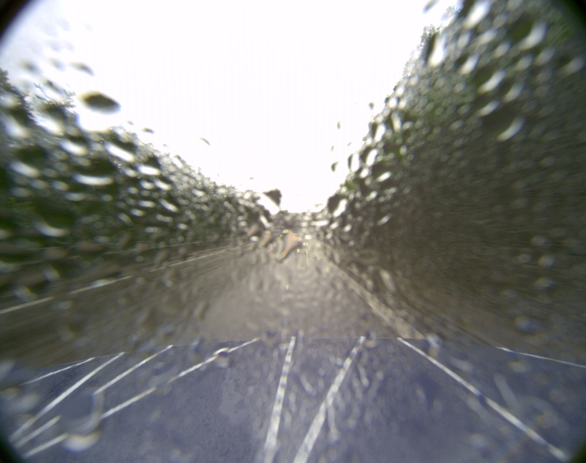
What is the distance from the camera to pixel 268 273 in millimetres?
8255

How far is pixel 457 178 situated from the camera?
186 inches

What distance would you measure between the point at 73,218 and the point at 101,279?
968cm

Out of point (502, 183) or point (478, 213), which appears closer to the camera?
point (502, 183)

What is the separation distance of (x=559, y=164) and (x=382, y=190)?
6597 mm

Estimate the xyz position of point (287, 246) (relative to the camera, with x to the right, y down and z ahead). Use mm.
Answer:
(-540, 1023, 16553)

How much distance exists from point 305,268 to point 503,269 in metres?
6.61

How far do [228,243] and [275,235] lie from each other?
1173 cm

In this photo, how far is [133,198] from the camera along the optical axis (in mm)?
29165

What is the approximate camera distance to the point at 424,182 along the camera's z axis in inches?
238

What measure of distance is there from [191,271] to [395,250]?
856 cm

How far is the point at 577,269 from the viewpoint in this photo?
2438 mm

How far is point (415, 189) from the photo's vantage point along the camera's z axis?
646cm

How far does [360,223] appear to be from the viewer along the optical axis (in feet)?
37.2

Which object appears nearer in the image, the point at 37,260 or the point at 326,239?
the point at 37,260

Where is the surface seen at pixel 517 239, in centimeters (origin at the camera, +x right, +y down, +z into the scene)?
(341, 9, 315)

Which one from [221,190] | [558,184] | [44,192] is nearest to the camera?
[558,184]

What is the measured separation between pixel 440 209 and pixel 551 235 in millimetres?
2500

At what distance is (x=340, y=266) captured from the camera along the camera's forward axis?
966cm

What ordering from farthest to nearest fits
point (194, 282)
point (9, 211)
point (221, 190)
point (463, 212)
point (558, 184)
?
point (221, 190) → point (9, 211) → point (194, 282) → point (463, 212) → point (558, 184)

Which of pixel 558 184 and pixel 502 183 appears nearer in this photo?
pixel 558 184

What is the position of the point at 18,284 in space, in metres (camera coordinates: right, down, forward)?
(-7.88, 1.43, 5.89)

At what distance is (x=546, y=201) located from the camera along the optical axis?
2.85m
